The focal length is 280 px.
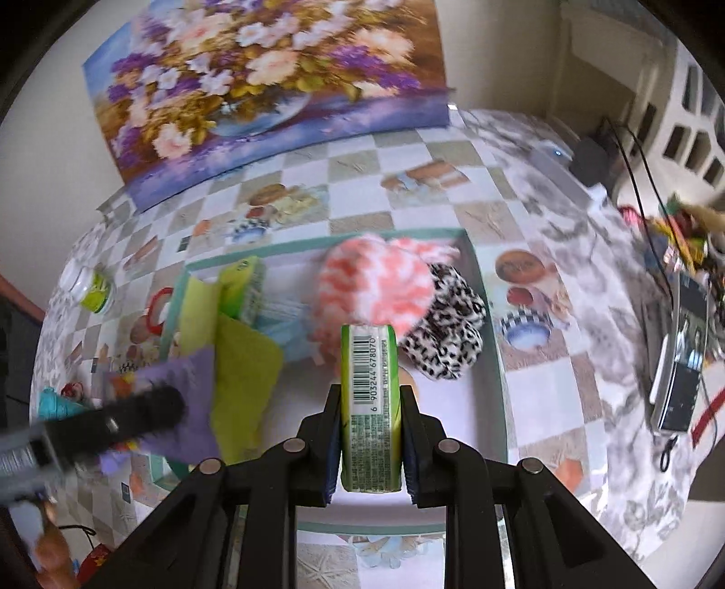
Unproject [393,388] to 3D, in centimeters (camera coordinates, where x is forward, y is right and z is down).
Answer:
(10.0, 1.0, 2.5)

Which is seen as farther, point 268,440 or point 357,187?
point 357,187

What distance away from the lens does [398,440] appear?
0.093 meters

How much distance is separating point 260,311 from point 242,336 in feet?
0.101

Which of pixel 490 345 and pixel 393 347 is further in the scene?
pixel 490 345

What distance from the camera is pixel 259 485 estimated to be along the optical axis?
0.061 metres

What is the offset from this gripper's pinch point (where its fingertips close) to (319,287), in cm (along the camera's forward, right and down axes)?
(4.4, -3.1, -5.7)

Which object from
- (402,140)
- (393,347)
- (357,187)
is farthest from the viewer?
(402,140)

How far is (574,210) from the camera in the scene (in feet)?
0.830

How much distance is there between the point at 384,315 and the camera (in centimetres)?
16.6

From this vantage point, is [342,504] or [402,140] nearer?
[342,504]

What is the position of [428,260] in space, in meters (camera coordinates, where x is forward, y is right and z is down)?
(0.226, 0.051, -0.049)

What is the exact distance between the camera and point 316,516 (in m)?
0.170

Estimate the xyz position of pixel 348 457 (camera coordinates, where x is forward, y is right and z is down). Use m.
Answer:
(0.090, -0.007, 0.049)

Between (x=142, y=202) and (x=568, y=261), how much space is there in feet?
2.242

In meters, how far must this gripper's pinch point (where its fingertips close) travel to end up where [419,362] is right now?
0.056

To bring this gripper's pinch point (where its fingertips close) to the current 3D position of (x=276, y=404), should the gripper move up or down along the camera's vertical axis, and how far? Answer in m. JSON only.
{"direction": "down", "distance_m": 0.033}

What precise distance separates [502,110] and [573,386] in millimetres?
483

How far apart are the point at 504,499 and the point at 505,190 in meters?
0.317

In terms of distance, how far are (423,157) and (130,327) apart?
1.483 feet

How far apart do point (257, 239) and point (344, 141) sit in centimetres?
20.2

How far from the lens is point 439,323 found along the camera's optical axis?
0.611ft

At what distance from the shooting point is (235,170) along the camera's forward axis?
0.368 m

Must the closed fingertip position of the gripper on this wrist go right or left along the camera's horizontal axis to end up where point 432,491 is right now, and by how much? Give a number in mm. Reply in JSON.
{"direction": "right", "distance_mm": 17}

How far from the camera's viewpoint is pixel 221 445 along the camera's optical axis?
0.164 meters

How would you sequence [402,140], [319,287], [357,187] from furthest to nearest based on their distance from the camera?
[402,140] → [357,187] → [319,287]

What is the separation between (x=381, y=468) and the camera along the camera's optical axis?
0.291 ft
